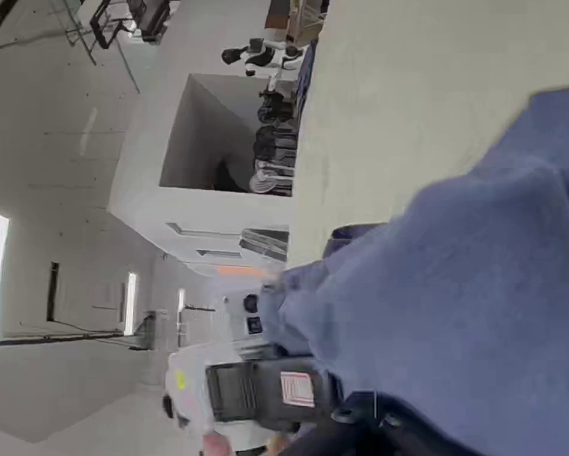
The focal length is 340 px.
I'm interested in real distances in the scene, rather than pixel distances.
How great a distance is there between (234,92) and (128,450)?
6208 mm

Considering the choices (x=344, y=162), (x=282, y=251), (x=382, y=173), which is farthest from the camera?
(x=282, y=251)

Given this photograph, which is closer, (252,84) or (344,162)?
(344,162)

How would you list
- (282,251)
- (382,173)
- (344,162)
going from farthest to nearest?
(282,251)
(344,162)
(382,173)

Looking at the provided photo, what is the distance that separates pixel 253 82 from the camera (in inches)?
203.10

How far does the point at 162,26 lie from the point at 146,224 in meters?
3.67

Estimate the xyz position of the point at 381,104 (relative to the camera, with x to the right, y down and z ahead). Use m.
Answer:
(0.069, -0.095, 0.241)

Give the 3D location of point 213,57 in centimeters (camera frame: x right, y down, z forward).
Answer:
(-126.0, -270.8, 509.4)

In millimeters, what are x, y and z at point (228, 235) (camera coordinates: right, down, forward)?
(-873, 110, 5310)

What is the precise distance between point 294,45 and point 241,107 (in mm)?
2177

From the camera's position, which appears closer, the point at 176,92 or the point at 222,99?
the point at 176,92

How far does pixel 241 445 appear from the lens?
0.833 feet

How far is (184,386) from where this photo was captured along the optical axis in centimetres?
26.5

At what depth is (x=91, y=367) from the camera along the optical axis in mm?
5089

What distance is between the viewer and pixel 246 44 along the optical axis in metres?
5.14

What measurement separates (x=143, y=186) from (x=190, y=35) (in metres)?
2.68

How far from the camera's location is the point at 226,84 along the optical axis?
525.1 cm

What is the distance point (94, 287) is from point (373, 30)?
20.523 ft

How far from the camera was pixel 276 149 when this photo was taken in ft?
15.99

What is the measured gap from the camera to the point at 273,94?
15.101ft

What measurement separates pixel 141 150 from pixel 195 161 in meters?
1.42

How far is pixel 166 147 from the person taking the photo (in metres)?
4.77

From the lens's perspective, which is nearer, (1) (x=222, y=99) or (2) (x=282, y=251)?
(2) (x=282, y=251)
